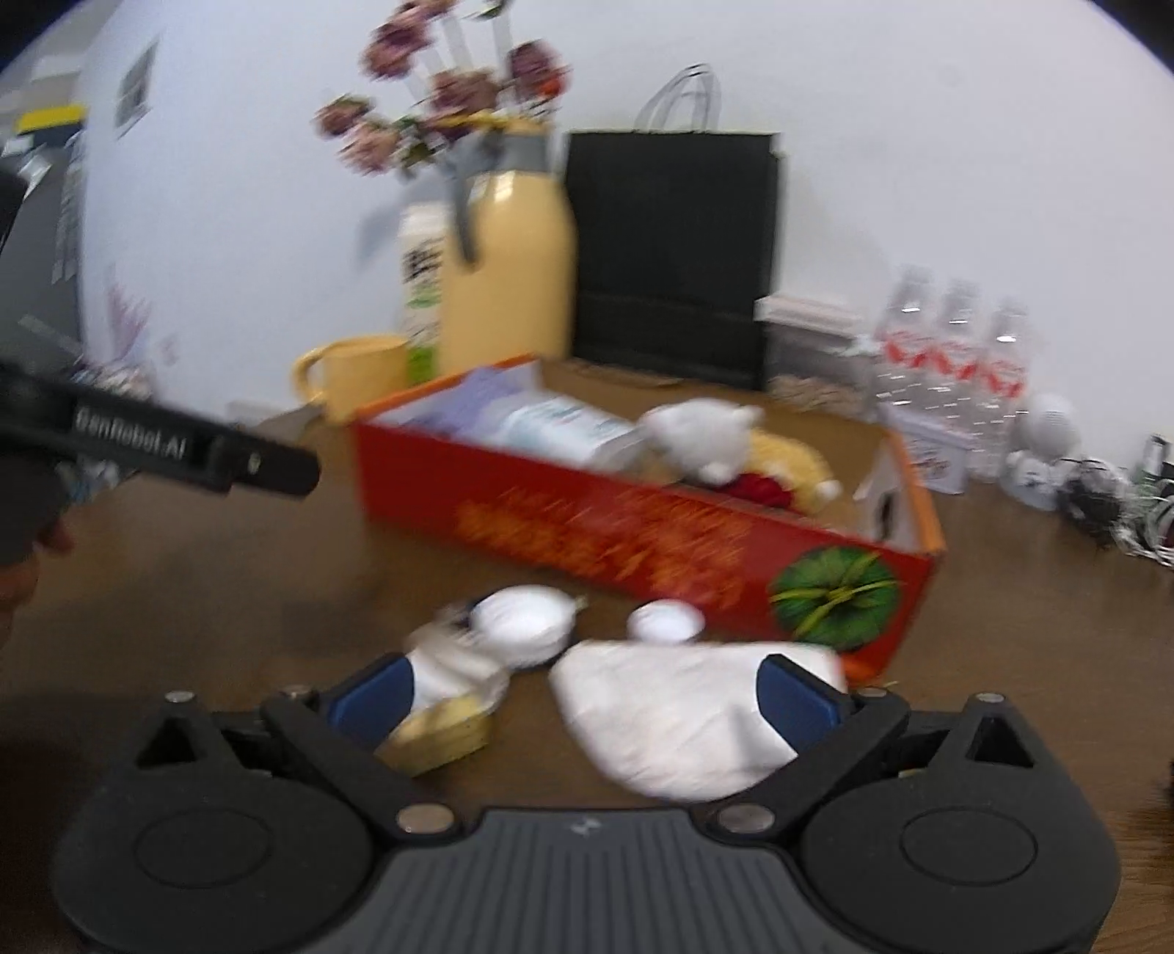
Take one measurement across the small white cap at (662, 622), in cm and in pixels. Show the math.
Real size ~ 3.7 cm
Edges: (626, 622), (704, 622)
Apparent size = 704 - 626 = 78 px
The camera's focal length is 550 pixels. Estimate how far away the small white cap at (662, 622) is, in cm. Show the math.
Distance = focal length * real size / apparent size = 550 * 3.7 / 78 = 26.1 cm
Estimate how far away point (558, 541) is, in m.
0.274
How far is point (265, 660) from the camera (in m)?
0.213
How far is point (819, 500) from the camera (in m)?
0.328
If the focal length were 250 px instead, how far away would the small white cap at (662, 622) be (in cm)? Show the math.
Distance = focal length * real size / apparent size = 250 * 3.7 / 78 = 11.9 cm
